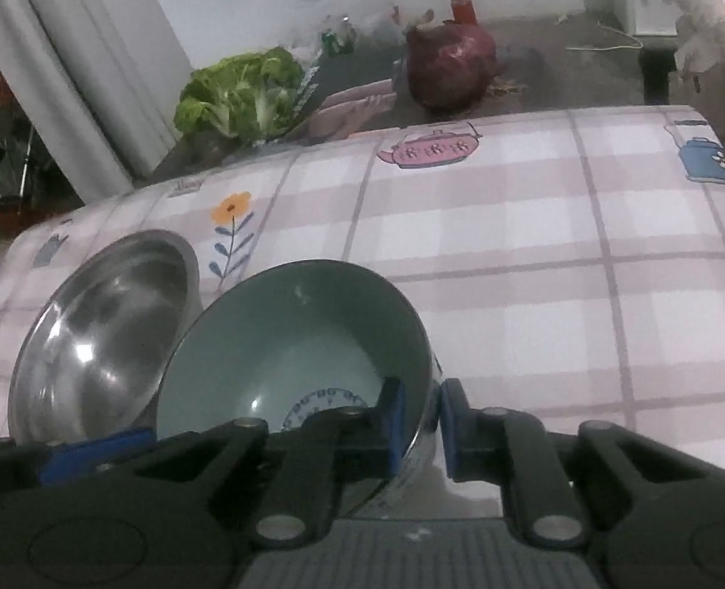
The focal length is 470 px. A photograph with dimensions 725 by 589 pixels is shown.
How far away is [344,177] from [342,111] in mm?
231

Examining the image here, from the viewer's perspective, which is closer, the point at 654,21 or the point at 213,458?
the point at 213,458

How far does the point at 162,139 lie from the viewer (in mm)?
1653

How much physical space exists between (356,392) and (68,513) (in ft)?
0.437

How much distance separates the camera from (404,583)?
0.047 meters

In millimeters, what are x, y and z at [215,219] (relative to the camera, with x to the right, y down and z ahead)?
(-118, -58, 360)

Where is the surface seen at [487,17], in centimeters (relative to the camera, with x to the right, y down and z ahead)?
(47.3, -110.2, 159.6)

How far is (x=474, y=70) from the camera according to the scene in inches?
15.64

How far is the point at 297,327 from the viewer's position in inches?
7.37

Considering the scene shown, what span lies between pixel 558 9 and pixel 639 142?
1.685 metres

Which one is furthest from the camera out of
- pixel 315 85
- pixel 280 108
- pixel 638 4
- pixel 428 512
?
pixel 638 4

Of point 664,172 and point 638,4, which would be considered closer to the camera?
point 664,172

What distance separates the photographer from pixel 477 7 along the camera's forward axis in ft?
5.164

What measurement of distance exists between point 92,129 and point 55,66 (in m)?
0.280

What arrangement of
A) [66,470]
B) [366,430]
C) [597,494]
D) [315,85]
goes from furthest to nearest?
[315,85]
[66,470]
[366,430]
[597,494]

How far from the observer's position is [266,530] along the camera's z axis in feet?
0.189

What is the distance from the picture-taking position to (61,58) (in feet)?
4.077

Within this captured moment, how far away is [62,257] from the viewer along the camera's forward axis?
0.438 m

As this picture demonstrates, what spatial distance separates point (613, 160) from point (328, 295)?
20.6 centimetres

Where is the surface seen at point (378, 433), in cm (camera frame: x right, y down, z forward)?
(0.3, 2.9, 9.5)

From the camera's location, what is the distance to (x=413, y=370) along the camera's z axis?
153 millimetres

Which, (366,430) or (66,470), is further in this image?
(66,470)

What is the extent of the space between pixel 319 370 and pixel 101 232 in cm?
36.4
